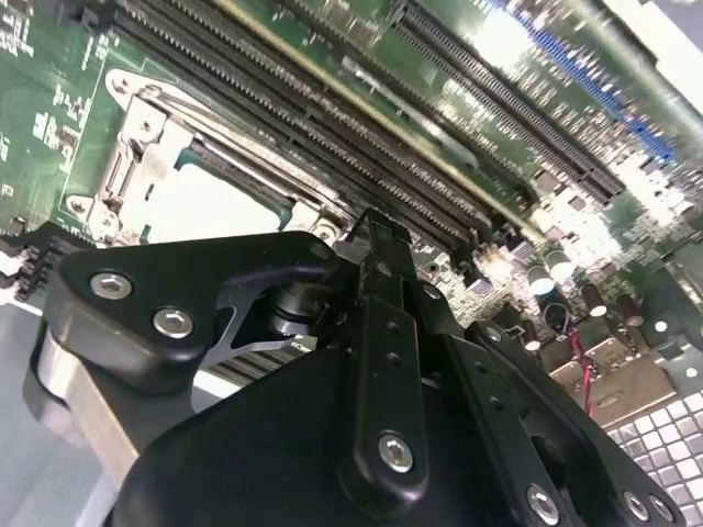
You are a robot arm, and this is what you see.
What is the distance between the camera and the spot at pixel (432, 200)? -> 15 cm
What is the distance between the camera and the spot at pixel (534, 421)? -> 10 cm
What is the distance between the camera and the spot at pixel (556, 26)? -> 12 cm
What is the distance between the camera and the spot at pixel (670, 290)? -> 16 cm
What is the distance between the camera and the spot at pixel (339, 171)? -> 15 cm
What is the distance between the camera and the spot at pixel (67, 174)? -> 16 cm
